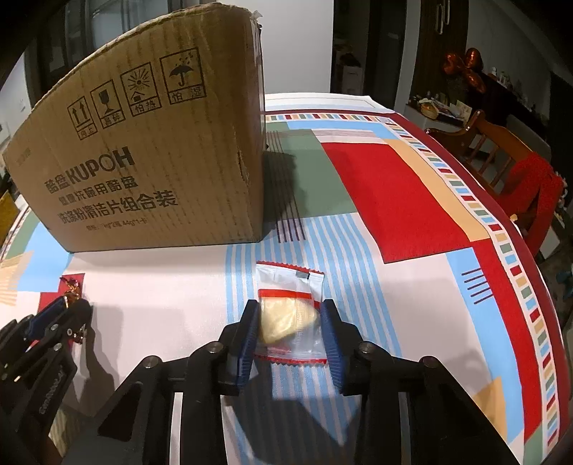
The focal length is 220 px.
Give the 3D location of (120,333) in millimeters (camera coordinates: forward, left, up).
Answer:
(113, 119, -61)

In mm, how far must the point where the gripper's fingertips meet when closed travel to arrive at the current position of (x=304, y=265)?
31

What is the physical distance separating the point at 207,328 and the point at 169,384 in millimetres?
59

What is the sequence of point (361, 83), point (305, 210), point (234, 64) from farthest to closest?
point (361, 83) → point (305, 210) → point (234, 64)

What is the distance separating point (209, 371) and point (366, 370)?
0.055 metres

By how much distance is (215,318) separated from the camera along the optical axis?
0.409 ft

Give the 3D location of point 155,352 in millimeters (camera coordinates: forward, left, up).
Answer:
(108, 84, -66)

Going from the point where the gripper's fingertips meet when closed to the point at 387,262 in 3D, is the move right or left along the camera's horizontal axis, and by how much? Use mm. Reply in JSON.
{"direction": "right", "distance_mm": 69}

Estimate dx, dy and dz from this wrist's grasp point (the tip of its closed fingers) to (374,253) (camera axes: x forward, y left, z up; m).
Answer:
(0.024, -0.060, 0.031)

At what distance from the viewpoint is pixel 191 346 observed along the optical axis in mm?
113

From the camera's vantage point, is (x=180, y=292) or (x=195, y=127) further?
(x=180, y=292)

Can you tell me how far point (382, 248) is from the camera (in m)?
0.155

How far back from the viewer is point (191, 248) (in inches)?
6.19

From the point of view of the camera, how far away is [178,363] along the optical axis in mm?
69

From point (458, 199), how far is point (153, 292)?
1.025 ft

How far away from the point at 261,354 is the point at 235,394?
0.153 feet

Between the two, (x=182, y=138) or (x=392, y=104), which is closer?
(x=182, y=138)

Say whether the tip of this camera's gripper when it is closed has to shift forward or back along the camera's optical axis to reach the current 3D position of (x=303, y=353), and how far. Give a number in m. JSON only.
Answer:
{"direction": "back", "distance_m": 0.019}

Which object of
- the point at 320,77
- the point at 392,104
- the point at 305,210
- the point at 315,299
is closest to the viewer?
the point at 315,299

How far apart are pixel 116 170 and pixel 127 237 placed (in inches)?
2.71

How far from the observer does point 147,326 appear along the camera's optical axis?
118mm

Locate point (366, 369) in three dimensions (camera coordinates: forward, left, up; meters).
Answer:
(0.068, -0.028, -0.045)

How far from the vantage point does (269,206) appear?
18.5 cm

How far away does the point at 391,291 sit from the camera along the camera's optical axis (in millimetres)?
134

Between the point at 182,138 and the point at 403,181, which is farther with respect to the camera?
the point at 403,181

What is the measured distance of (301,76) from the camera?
0.948 meters

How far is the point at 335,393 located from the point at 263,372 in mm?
41
